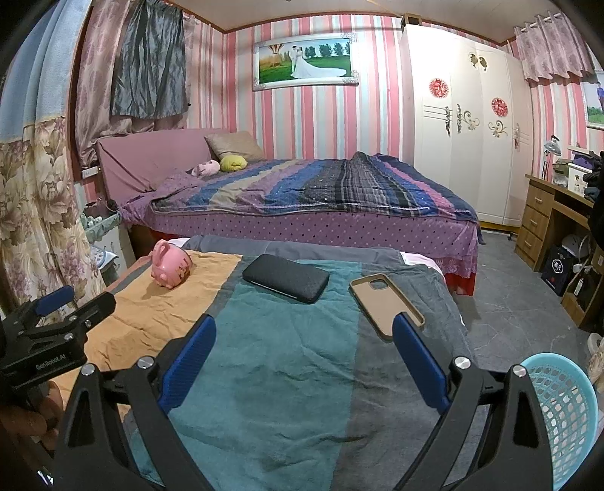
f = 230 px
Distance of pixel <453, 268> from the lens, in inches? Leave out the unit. 35.1
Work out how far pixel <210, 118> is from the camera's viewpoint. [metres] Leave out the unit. 2.488
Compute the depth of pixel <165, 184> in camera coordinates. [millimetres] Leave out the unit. 1349
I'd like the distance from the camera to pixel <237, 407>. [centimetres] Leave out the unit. 21.2
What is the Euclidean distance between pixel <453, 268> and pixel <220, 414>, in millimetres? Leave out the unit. 1044
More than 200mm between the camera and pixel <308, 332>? Yes.
